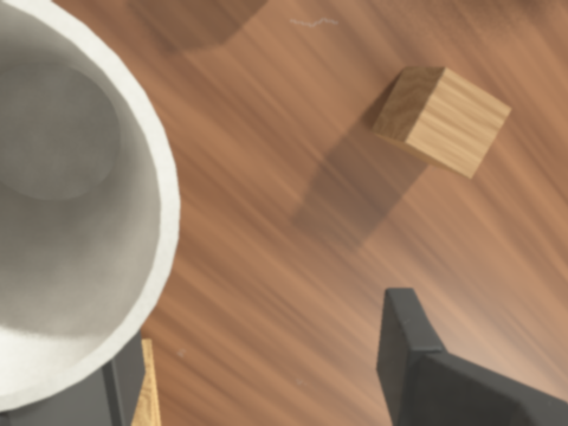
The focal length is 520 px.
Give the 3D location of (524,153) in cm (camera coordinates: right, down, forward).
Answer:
(9.7, -2.4, 21.7)

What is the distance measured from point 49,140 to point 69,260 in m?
0.06

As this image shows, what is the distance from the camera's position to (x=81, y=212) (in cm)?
15.8

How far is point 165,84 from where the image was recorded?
0.572ft

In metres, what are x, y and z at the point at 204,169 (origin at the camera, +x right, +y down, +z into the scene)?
(-0.029, -0.015, 0.186)

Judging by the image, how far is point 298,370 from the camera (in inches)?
8.60

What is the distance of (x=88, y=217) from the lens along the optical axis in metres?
0.15

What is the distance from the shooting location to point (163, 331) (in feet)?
0.65

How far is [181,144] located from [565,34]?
153 mm

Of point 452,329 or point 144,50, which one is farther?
point 452,329

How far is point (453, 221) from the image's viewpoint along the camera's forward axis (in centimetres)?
21.7

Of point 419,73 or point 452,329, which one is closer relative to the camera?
point 419,73

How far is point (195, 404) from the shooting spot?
8.30 inches

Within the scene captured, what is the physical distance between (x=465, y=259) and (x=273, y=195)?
89 millimetres

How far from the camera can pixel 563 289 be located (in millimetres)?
241
